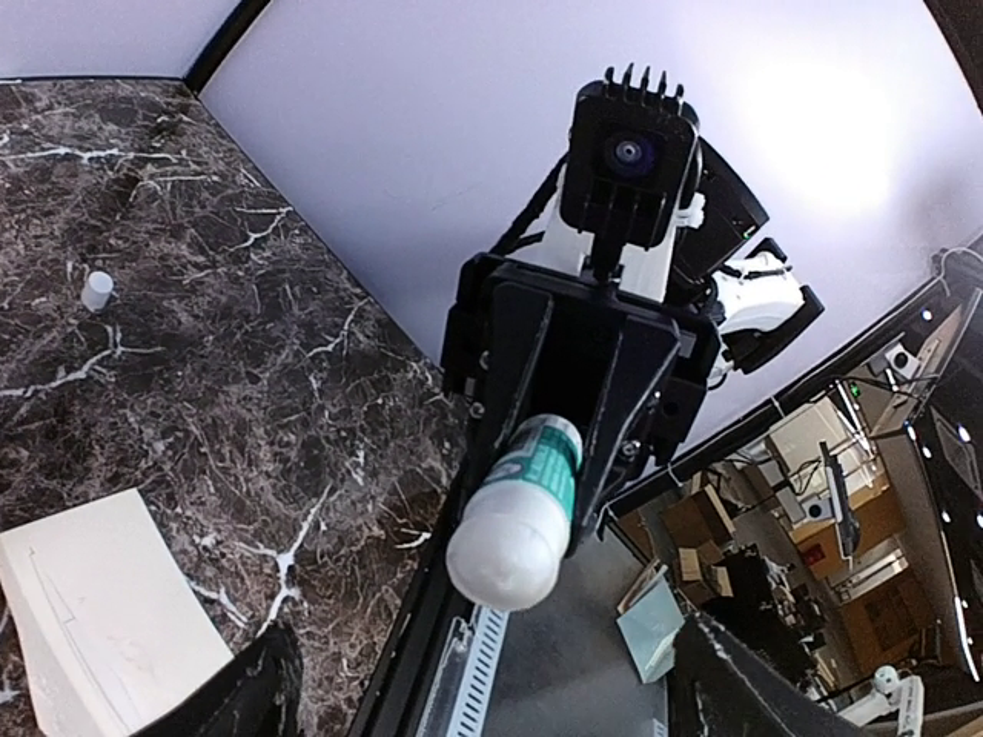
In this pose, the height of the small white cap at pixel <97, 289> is 20 millimeters.
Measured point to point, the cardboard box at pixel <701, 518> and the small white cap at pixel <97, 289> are 3831 millimeters apart.
